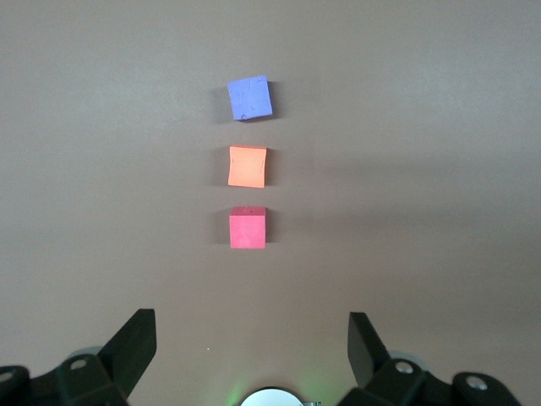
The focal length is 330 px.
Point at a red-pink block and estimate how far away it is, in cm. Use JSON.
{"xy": [247, 220], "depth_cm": 55.4}
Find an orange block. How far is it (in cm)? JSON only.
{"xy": [247, 160], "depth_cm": 53.2}
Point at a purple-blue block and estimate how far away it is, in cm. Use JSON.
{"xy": [248, 93], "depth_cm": 50.6}
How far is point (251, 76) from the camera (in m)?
0.555
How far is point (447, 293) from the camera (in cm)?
65.1
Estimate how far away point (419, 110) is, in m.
0.570
